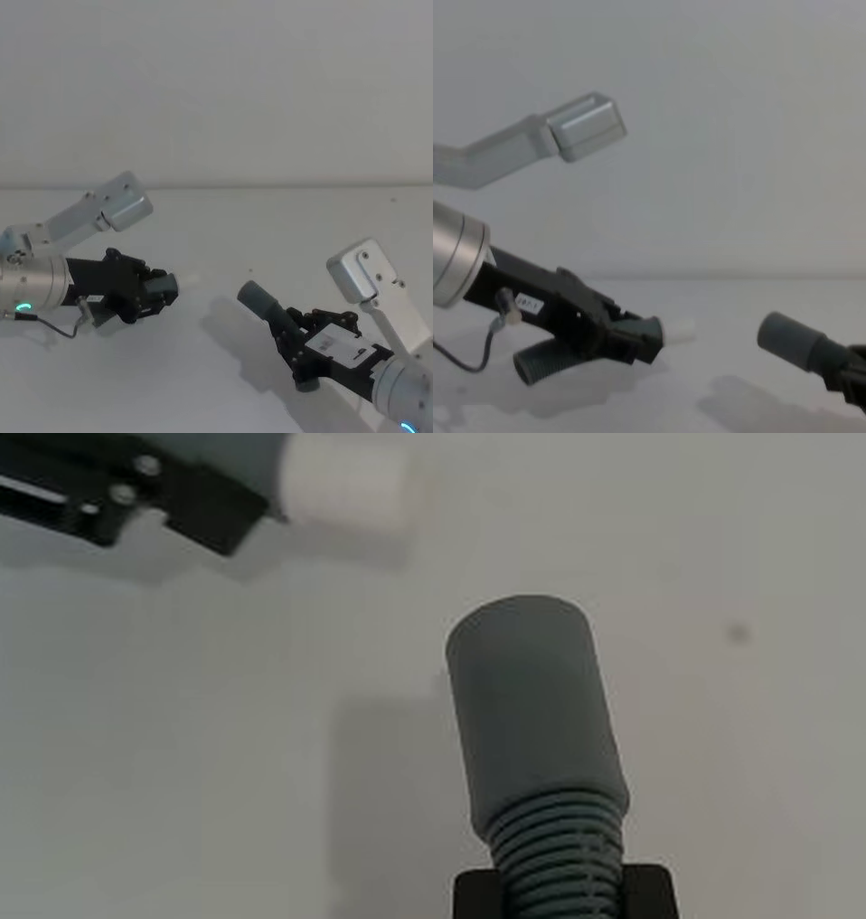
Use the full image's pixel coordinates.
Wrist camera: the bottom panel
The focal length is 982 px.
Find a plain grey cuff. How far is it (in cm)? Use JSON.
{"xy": [531, 710], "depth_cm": 17.3}
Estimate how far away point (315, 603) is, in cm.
24.9
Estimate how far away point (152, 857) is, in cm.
22.0
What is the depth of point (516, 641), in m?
0.18
